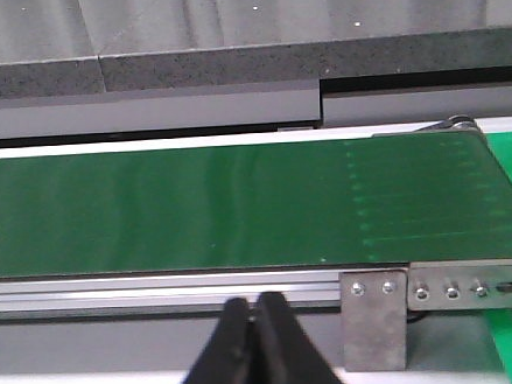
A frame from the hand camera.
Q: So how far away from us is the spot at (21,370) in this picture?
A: Approx. 14.3 inches.
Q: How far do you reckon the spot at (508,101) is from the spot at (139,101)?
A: Approx. 15.0 inches.
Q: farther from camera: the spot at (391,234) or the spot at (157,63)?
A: The spot at (157,63).
